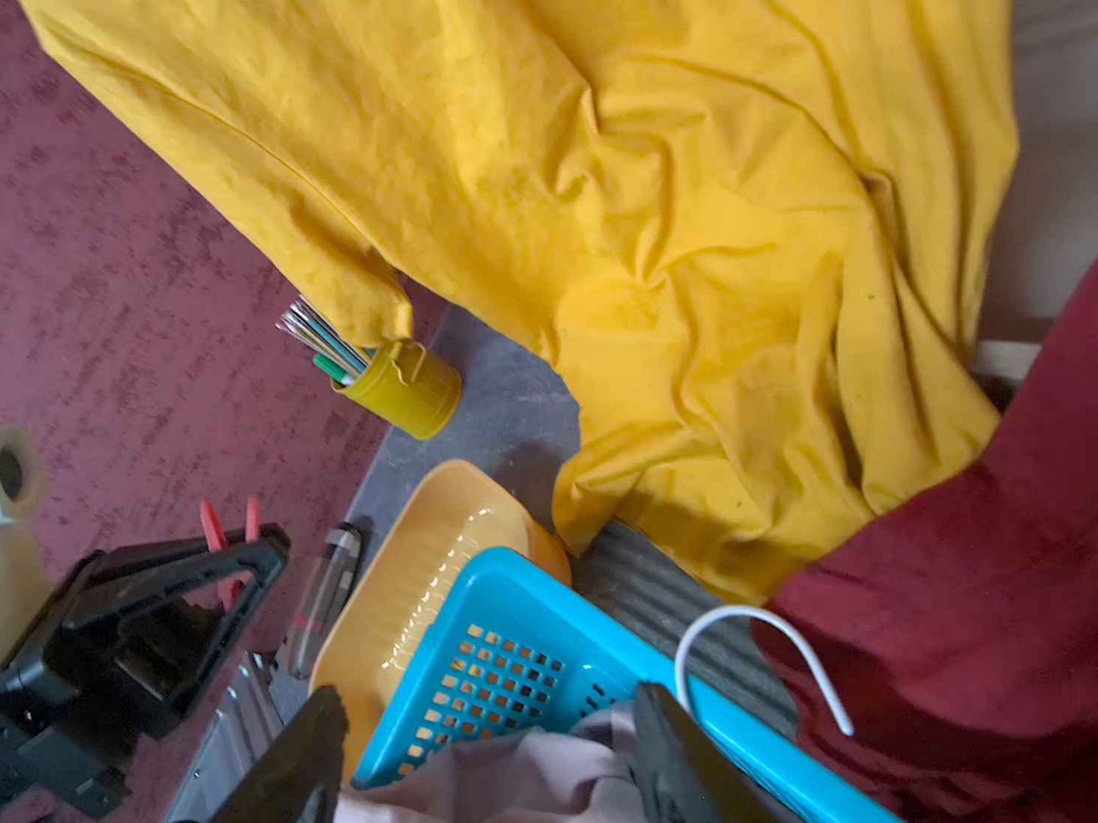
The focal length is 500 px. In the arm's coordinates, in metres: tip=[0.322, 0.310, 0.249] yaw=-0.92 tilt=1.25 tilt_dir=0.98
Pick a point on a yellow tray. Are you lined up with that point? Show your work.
Yellow tray: pixel (463, 517)
Where the gripper would land if lowered straight down: (751, 774)
Offset right in the image ~ -0.228 m
Offset up in the image ~ 0.207 m
Image right, in the arm's axes = (cos(yaw), sin(yaw)) = (cos(-0.92), sin(-0.92)) = (0.606, -0.796)
Image up, in the arm's axes = (-sin(yaw), cos(yaw)) = (0.796, 0.606)
Move = offset right * image right + offset up * image up = -0.228 * (0.606, -0.796) + 0.207 * (0.796, 0.606) = (0.027, 0.307) m
Target = tip + move = (0.322, 0.310) + (0.027, 0.307) = (0.349, 0.617) m
Distance to move = sqrt(0.027**2 + 0.307**2) = 0.308 m
Lined up (within 0.02 m)? 0.308 >= 0.02, so no
